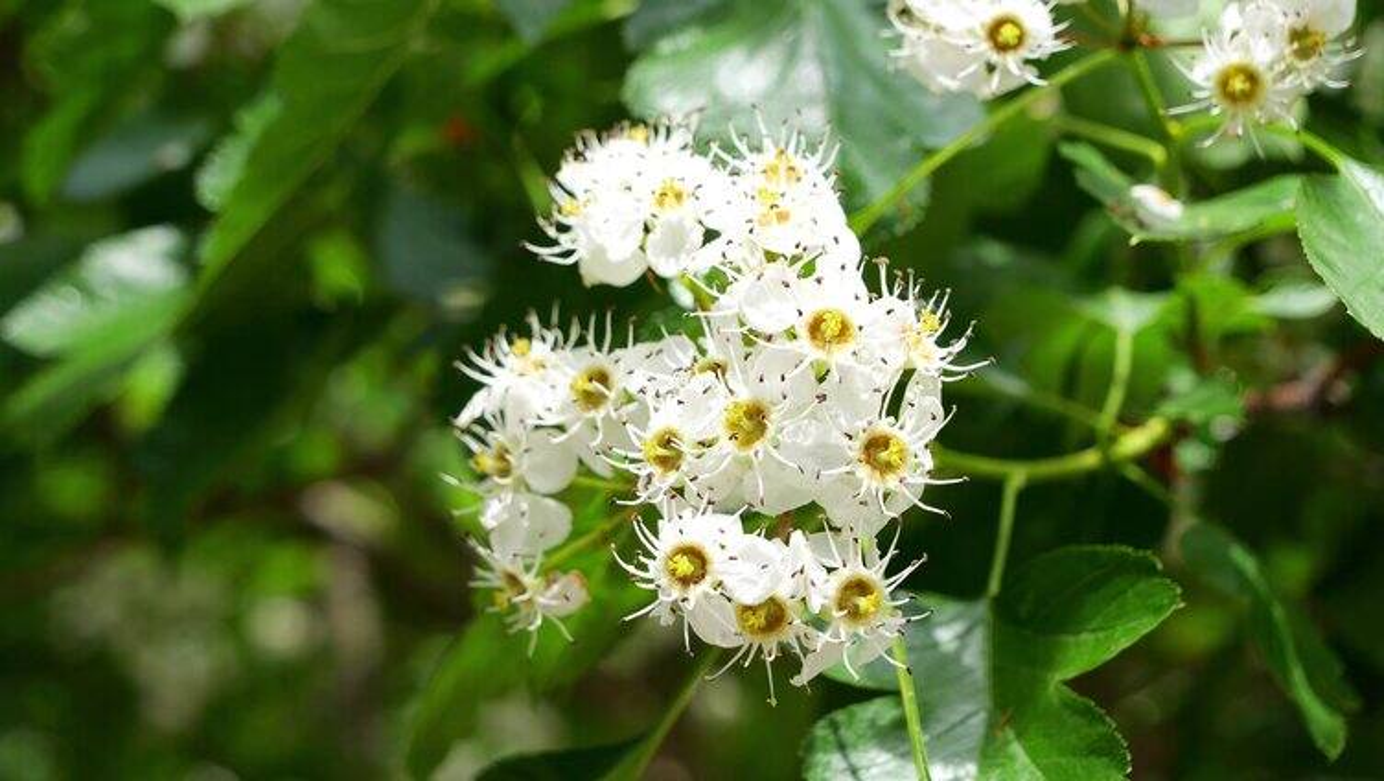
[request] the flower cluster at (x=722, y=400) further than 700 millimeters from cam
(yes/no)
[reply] No.
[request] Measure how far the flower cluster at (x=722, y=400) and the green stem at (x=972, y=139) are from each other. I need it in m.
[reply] 0.072 meters.
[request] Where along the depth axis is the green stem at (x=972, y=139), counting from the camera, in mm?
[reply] 367 millimeters.
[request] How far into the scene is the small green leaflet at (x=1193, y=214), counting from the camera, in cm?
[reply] 36.0 centimeters.
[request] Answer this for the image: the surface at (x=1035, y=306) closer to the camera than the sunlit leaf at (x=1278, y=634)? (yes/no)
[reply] No.
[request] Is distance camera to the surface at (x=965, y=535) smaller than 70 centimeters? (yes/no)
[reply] Yes.
